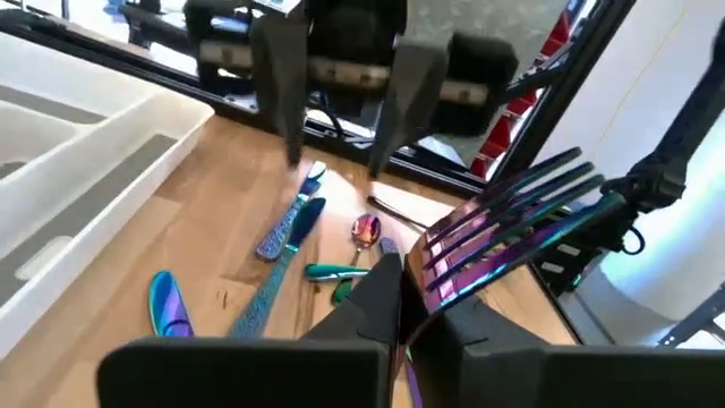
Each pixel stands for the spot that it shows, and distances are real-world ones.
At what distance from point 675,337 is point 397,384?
8.157 ft

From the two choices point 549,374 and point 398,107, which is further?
point 398,107

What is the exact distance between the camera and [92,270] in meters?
0.237

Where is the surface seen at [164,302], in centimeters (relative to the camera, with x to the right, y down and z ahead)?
(-13.0, 6.1, 23.5)

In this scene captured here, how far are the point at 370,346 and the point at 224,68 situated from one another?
216mm

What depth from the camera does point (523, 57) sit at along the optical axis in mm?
2040

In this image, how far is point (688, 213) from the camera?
2.230m

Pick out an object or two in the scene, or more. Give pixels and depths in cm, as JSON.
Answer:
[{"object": "tines", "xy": [511, 221], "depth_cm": 7.6}]

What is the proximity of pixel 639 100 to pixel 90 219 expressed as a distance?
286.9cm

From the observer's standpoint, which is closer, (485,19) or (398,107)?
(398,107)

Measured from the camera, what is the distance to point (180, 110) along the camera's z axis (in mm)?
390

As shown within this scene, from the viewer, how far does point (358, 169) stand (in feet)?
1.751

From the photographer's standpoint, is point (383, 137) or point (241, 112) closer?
point (383, 137)

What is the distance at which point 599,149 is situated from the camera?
2418 mm

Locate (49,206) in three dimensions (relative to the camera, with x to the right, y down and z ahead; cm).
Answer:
(-21.9, -0.1, 25.1)

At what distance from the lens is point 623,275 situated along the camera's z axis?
2.489 metres

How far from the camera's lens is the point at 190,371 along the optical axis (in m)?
0.035

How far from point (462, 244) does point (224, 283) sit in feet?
0.760
